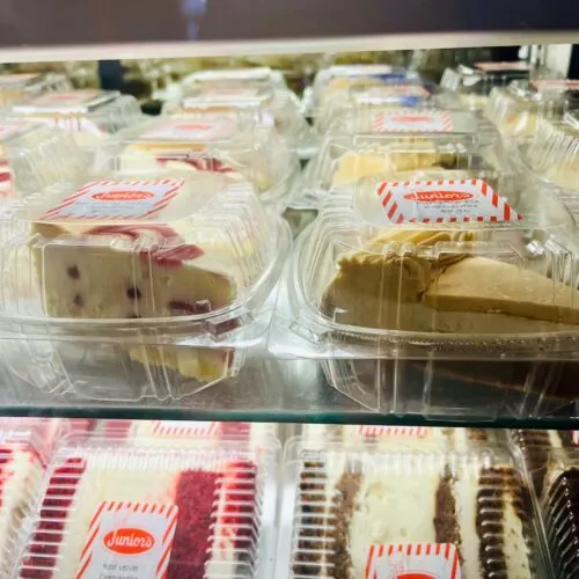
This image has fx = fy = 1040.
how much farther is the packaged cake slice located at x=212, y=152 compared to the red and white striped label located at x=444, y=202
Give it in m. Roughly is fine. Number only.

0.14

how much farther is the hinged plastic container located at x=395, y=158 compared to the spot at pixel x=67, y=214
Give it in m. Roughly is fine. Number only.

0.12

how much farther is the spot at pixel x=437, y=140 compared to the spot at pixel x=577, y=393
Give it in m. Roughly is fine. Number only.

0.19

